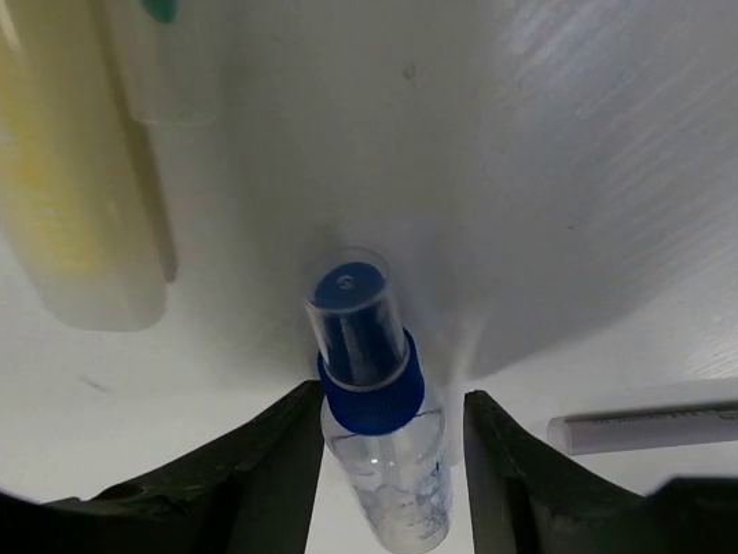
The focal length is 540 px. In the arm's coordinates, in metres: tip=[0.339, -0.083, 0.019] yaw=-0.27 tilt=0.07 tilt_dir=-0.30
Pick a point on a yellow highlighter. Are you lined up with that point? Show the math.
Yellow highlighter: pixel (68, 179)
Where the gripper would land: (391, 395)
Error right in the picture ≈ -0.049 m
Error up in the picture ≈ 0.078 m
Picture right, in the arm's axes = (cos(yaw), sin(yaw)) = (cos(-0.27), sin(-0.27)) = (0.964, -0.267)
Picture up, in the arm's axes = (-sin(yaw), cos(yaw)) = (0.267, 0.964)
Move = error right × picture right + error up × picture up = -0.049 × (0.964, -0.267) + 0.078 × (0.267, 0.964) = (-0.026, 0.088) m
Target = tip + move = (0.339, -0.083) + (-0.026, 0.088) = (0.313, 0.005) m
Length of the move = √((-0.026)² + 0.088²) = 0.092 m
Lined up (within 0.02 m)? 0.092 ≥ 0.02, so no
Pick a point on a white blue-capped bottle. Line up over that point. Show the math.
White blue-capped bottle: pixel (382, 439)
Where the gripper would land: (391, 395)
Error right in the picture ≈ -0.003 m
Error up in the picture ≈ 0.008 m (as if seen from straight overhead; perspective puts the point's pixel below the landing spot)
Picture right, in the arm's axes = (cos(yaw), sin(yaw)) = (cos(-0.27), sin(-0.27)) = (0.964, -0.267)
Picture up, in the arm's axes = (-sin(yaw), cos(yaw)) = (0.267, 0.964)
Move = error right × picture right + error up × picture up = -0.003 × (0.964, -0.267) + 0.008 × (0.267, 0.964) = (-0.001, 0.009) m
Target = tip + move = (0.339, -0.083) + (-0.001, 0.009) = (0.338, -0.074) m
Length of the move = √((-0.001)² + 0.009²) = 0.009 m
Lined up already (within 0.02 m)? 0.009 < 0.02, so yes
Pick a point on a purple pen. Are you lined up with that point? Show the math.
Purple pen: pixel (701, 425)
Where the gripper would land: (391, 395)
Error right in the picture ≈ 0.105 m
Error up in the picture ≈ -0.035 m
Picture right, in the arm's axes = (cos(yaw), sin(yaw)) = (cos(-0.27), sin(-0.27)) = (0.964, -0.267)
Picture up, in the arm's axes = (-sin(yaw), cos(yaw)) = (0.267, 0.964)
Move = error right × picture right + error up × picture up = 0.105 × (0.964, -0.267) + (-0.035) × (0.267, 0.964) = (0.092, -0.062) m
Target = tip + move = (0.339, -0.083) + (0.092, -0.062) = (0.431, -0.145) m
Length of the move = √(0.092² + (-0.062)²) = 0.111 m
Lined up (within 0.02 m)? 0.111 ≥ 0.02, so no
